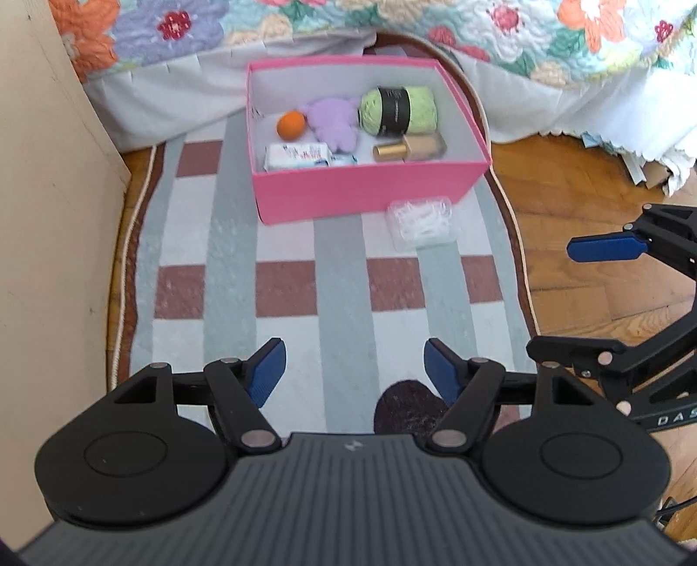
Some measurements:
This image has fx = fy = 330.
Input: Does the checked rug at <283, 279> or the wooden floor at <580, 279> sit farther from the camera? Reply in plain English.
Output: The wooden floor lies farther out.
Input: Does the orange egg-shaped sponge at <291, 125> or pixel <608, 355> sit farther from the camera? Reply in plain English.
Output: The orange egg-shaped sponge at <291, 125> lies farther out.
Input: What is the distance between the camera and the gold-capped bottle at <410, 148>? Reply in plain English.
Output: It's about 43.6 cm away.
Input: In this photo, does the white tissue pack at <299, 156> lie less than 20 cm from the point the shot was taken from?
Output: no
